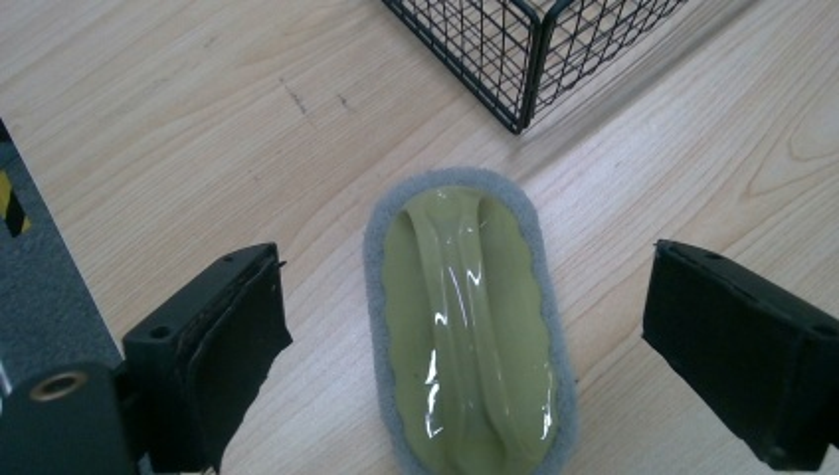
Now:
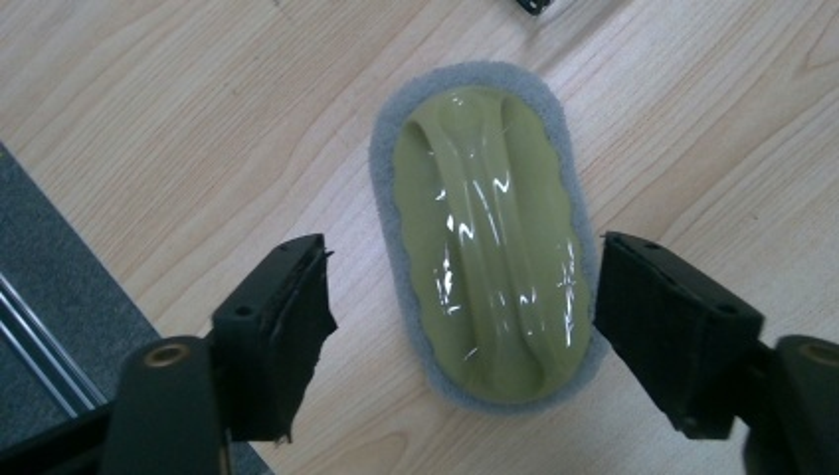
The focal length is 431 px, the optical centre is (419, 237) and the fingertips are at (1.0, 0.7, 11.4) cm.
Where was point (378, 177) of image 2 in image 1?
[370, 258]
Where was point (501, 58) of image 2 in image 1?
[486, 167]
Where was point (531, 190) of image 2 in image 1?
[502, 281]
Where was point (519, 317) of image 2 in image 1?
[483, 395]
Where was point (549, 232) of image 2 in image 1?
[517, 319]
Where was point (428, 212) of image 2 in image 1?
[409, 294]
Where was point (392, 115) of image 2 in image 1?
[388, 205]
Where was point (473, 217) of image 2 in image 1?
[447, 300]
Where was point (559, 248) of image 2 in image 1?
[526, 334]
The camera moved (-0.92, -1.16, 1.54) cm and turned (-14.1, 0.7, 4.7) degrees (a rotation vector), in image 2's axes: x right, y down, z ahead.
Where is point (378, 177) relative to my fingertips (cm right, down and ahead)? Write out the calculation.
Same point in image 1: (370, 258)
Lens distortion: small
Without the rotation = (370, 258) rotated by (14.1, -0.7, -4.7) degrees = (361, 155)
Shift in y = 155 − 177 = -22 px
Pixels from centre = 155 − 237 = -82 px
Depth = (focal length × move down − pixels from centre × move ahead) ÷ shift = (431 × (-1.16) − (-82) × 1.54) ÷ (-22) = (-499.96 − (-126.28)) ÷ (-22) = -373.68 ÷ (-22) = 17.0 cm
Right of the camera = (x − centre x) × depth ÷ focal length = (378 − 419) × 17.0 ÷ 431 = -1.6 cm
Down from the camera = (y − centre y) × depth ÷ focal length = (177 − 237) × 17.0 ÷ 431 = -2.4 cm
Offset = (right, down, depth) − fingertips = (-1.6, -2.4, 17.0) − (1.0, 0.7, 11.4) = (-2.6, -3.1, 5.6) cm
Between the fingers? no
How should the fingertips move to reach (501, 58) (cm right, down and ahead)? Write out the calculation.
Same point in image 1: (486, 167)
Lens distortion: small
Without the rotation = (486, 167) rotated by (14.1, -0.7, -4.7) degrees = (475, 46)
Shift in x = 475 − 501 = -26 px
Pixels from centre = 475 − 419 = 56 px
Depth = (focal length × move right − pixels from centre × move ahead) ÷ shift = (431 × (-0.92) − 56 × 1.54) ÷ (-26) = (-396.52 − 86.24) ÷ (-26) = -482.76 ÷ (-26) = 18.6 cm
Right of the camera = (x − centre x) × depth ÷ focal length = (501 − 419) × 18.6 ÷ 431 = 3.5 cm
Down from the camera = (y − centre y) × depth ÷ focal length = (58 − 237) × 18.6 ÷ 431 = -7.7 cm
Offset = (right, down, depth) − fingertips = (3.5, -7.7, 18.6) − (1.0, 0.7, 11.4) = (2.5, -8.4, 7.2) cm
Between the fingers? no
